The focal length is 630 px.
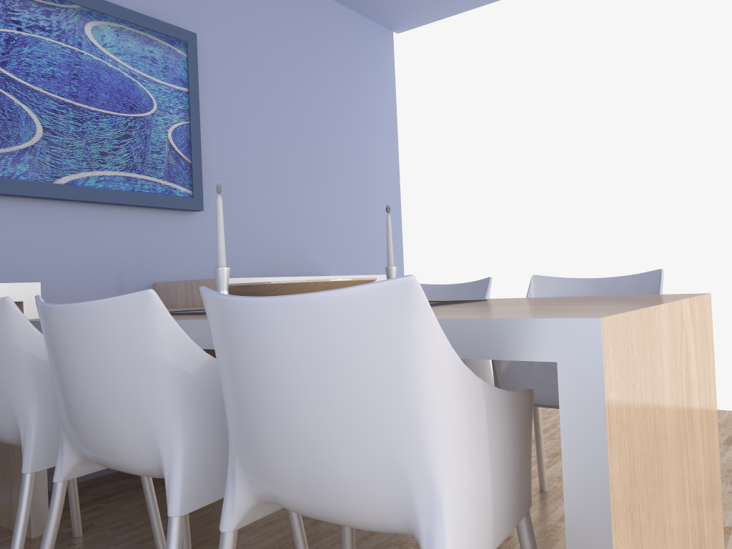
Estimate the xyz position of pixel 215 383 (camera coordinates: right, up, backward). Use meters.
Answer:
(-0.30, -0.22, -1.27)

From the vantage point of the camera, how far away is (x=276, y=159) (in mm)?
3734

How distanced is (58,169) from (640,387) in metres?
2.39

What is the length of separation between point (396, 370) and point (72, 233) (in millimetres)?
2292

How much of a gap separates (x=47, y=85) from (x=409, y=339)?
2370 mm

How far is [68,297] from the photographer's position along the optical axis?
269 centimetres

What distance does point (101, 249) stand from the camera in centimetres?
282

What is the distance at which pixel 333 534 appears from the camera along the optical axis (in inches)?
78.8

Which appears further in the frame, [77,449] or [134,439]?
[77,449]

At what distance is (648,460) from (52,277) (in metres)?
2.38

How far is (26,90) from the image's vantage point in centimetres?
252

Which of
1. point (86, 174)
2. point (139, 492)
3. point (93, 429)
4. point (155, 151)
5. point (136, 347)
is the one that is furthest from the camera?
point (155, 151)

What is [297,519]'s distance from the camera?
4.75 feet

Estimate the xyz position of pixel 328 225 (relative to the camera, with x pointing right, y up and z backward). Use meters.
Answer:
(-0.24, 0.32, -4.09)

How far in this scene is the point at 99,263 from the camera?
2.81 metres

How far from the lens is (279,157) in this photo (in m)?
3.75

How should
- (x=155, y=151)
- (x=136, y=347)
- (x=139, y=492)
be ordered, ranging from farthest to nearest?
(x=155, y=151) → (x=139, y=492) → (x=136, y=347)

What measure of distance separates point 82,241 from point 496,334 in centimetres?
226

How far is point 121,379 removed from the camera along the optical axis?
121 cm

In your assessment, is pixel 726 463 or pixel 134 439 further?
pixel 726 463

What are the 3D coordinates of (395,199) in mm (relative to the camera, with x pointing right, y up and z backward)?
(221, 563, -4731)

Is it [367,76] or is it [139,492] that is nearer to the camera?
[139,492]

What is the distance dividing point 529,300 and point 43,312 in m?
1.22
